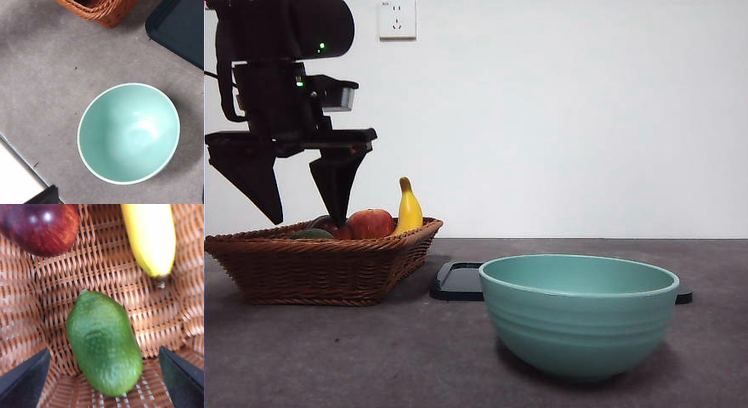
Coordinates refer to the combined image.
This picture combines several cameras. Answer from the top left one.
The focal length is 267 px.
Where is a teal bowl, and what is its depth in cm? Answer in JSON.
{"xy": [128, 132], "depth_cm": 35.1}
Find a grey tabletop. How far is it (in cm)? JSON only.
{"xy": [25, 76], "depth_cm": 43.9}
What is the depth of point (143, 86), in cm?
31.2
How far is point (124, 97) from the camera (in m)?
0.333
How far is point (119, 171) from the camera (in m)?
0.314
